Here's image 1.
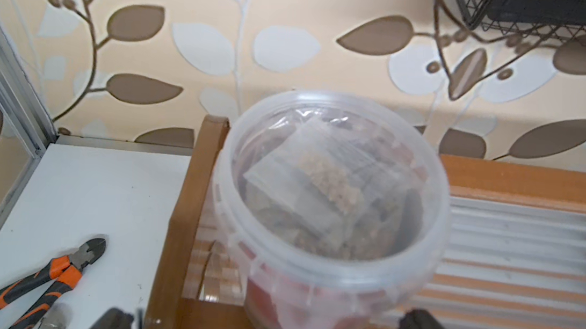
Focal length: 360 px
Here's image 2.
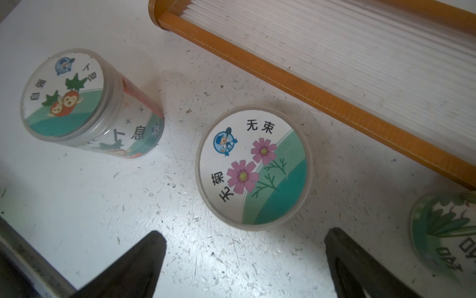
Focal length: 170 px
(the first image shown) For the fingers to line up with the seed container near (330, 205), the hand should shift 18mm to the right.
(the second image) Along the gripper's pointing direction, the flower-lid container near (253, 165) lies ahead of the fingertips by 37mm.
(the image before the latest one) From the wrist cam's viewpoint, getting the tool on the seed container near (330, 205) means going up.
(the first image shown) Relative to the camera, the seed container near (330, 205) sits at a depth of 105mm.
